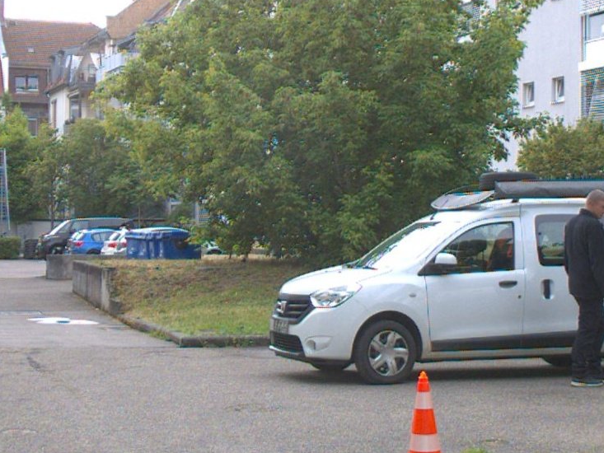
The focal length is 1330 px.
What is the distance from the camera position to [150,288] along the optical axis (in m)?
24.7

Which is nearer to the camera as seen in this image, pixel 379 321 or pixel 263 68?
pixel 379 321

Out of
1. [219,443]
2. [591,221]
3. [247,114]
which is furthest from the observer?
[247,114]

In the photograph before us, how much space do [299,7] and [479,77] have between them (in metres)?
4.67

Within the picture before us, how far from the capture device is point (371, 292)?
12.9 m

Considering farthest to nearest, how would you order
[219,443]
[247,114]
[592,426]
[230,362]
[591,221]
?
[247,114] > [230,362] > [591,221] > [592,426] > [219,443]

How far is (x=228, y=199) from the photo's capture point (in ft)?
82.1

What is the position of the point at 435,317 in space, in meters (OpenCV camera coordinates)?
(1.30, 0.84, 13.01)

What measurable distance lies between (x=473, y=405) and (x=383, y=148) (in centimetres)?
1363

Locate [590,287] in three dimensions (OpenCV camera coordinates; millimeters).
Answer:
(2709, 549, 12606)

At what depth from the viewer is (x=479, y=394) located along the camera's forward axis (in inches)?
486

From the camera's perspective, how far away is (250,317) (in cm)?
2113

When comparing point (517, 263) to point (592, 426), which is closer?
point (592, 426)

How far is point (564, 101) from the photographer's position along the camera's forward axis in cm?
4064

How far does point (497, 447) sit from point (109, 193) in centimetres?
6301

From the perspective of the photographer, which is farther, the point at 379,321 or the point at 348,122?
the point at 348,122

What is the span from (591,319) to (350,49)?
11893 millimetres

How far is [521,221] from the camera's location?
1359 centimetres

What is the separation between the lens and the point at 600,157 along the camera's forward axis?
101 feet

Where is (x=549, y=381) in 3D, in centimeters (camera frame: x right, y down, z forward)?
(249, 149, 1355)

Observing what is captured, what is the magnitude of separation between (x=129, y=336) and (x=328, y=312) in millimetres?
8647

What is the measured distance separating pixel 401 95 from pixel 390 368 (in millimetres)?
11822

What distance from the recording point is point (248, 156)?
88.2ft
